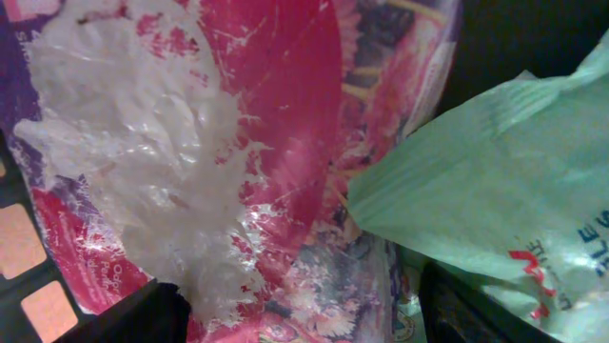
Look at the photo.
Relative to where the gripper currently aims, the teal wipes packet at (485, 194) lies 0.041 meters to the right and 0.037 meters up.
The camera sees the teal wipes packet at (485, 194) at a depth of 0.069 meters.
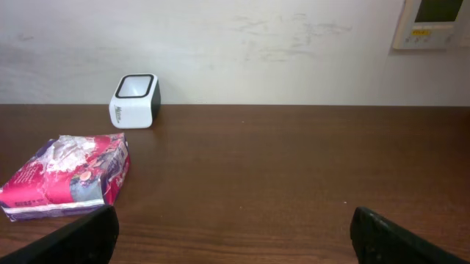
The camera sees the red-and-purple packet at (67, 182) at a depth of 0.289 meters.
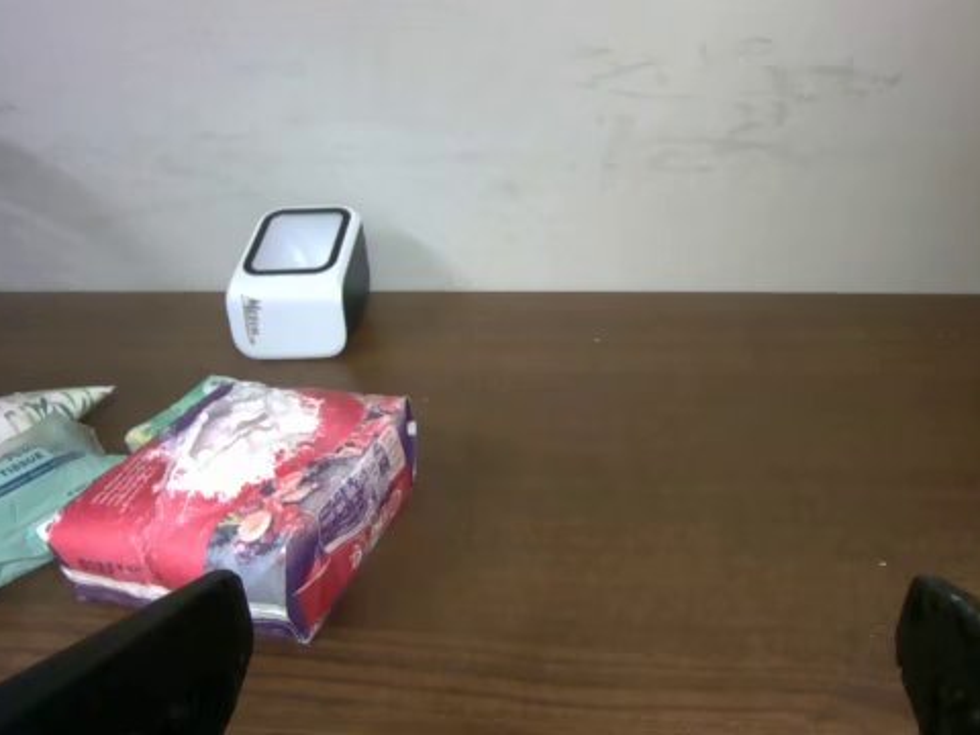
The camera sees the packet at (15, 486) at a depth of 0.325 meters.
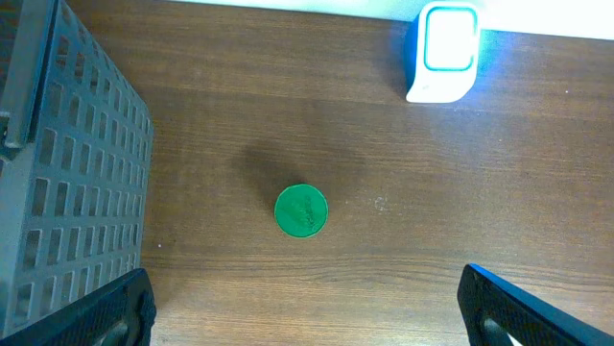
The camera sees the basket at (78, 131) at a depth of 0.253 meters.
